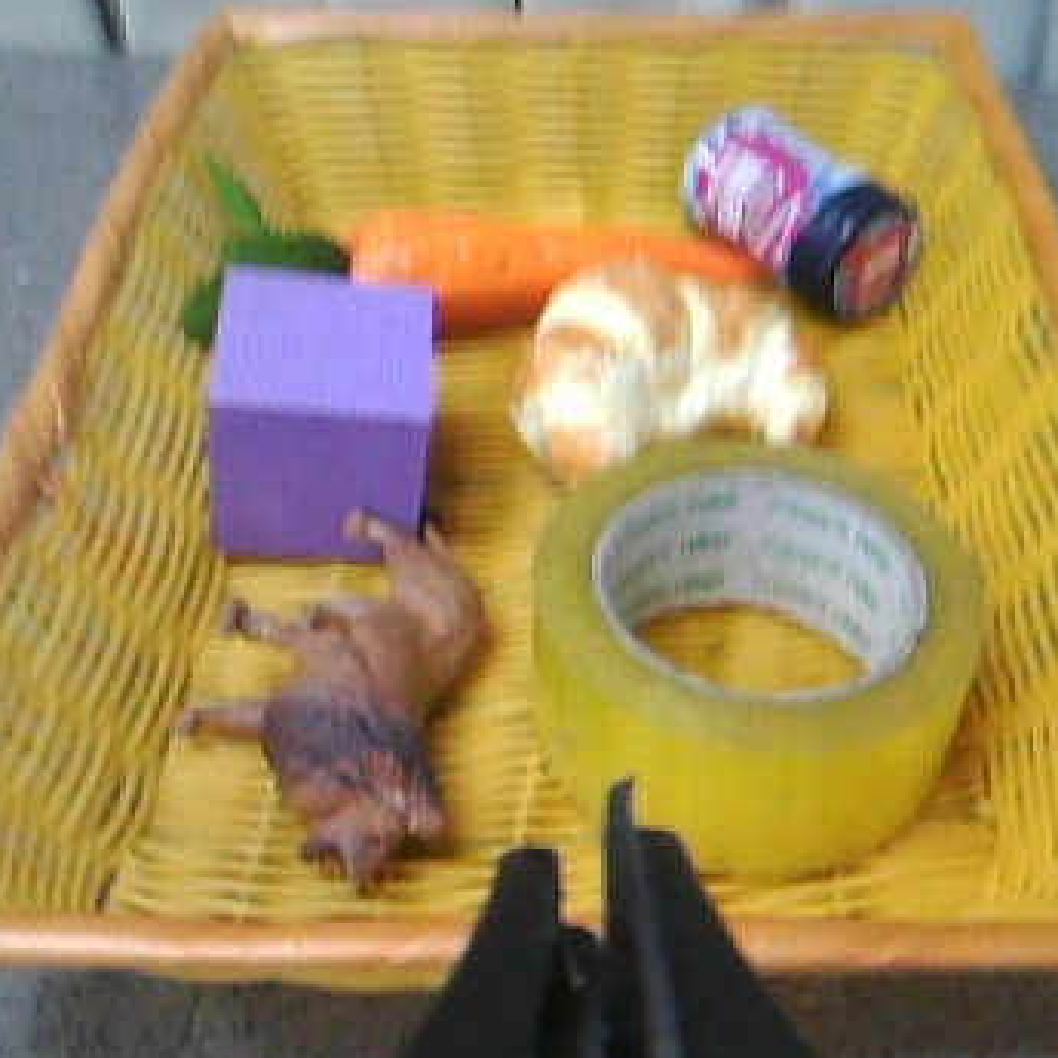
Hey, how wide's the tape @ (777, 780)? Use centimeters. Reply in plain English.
The physical width of the tape @ (777, 780) comes out to 10.3 cm.
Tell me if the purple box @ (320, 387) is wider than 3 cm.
yes
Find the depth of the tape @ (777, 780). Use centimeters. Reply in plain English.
Measured from the camera, the tape @ (777, 780) is 33.5 cm away.
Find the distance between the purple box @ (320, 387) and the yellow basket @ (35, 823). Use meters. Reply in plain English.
The yellow basket @ (35, 823) lies at a distance from the purple box @ (320, 387) of about 0.135 m.
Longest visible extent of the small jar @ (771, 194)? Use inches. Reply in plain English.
At its longest, the small jar @ (771, 194) measures roughly 3.4 in.
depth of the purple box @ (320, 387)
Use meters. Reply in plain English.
The depth of the purple box @ (320, 387) is 0.407 m.
